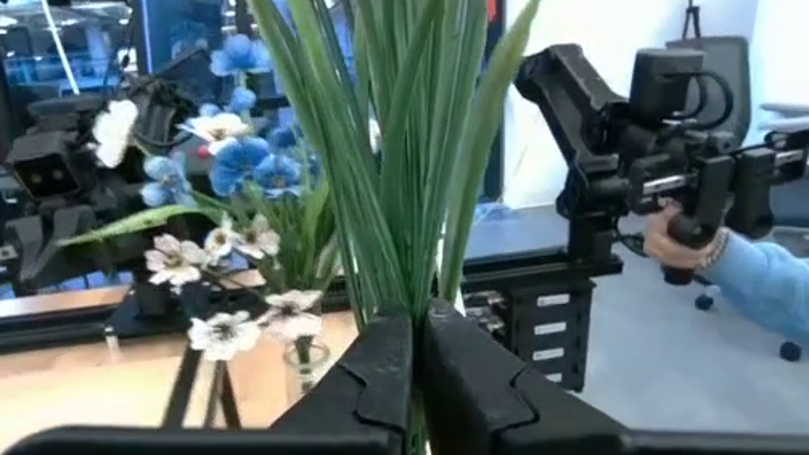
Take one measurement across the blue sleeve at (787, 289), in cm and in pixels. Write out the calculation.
True span ≈ 9.0 cm
Opposite edges: (777, 332), (796, 257)
Span in pixels = √((796 − 777)² + (332 − 257)²) = 77 px
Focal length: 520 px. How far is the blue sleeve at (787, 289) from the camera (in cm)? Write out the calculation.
Depth = focal length × true span ÷ span in pixels = 520 × 9.0 ÷ 77 = 60.8 cm
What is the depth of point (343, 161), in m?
0.11
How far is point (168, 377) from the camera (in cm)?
33.3
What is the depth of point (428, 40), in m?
0.10
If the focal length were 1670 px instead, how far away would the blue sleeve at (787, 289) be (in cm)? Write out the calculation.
Depth = focal length × true span ÷ span in pixels = 1670 × 9.0 ÷ 77 = 195.2 cm
